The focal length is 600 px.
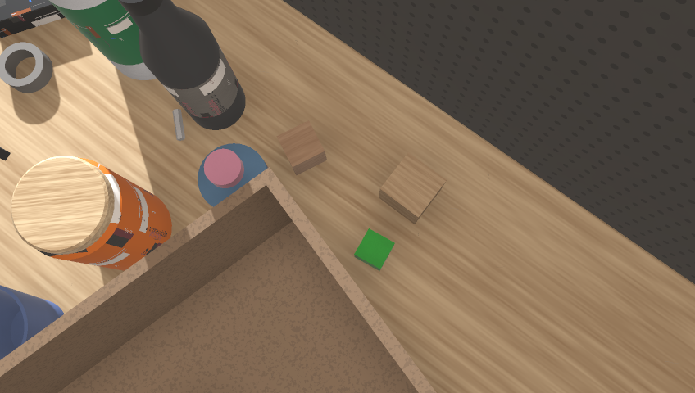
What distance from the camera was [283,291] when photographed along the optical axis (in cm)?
58.5

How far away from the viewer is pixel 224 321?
0.581m

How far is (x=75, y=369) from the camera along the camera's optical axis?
1.774 ft

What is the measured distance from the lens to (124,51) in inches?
22.25

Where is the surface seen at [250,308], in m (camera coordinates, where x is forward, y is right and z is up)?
(0.583, -0.094, -0.108)

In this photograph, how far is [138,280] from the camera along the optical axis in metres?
0.431

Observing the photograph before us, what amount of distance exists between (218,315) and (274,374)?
78 millimetres

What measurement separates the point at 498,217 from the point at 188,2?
0.397 m

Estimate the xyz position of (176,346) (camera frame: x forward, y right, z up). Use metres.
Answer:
(0.578, -0.163, -0.144)

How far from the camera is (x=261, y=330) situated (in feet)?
1.899

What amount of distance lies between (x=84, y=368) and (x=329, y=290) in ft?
0.779

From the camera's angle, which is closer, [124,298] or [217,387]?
[124,298]

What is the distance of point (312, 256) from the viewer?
59.1 cm

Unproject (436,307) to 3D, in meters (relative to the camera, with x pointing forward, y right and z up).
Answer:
(0.581, 0.085, -0.107)

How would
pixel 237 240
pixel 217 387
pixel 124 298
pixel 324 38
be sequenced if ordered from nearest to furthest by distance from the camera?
pixel 124 298, pixel 237 240, pixel 217 387, pixel 324 38

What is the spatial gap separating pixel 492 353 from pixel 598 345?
100 millimetres

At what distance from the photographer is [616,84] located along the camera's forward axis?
0.659m

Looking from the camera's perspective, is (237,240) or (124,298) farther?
(237,240)

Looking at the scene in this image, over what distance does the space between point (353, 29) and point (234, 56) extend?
0.412 meters

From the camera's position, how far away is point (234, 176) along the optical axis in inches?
19.04

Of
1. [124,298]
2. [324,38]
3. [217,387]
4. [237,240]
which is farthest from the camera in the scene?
[324,38]

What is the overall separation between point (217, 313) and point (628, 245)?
40.3 centimetres

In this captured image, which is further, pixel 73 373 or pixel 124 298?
pixel 73 373
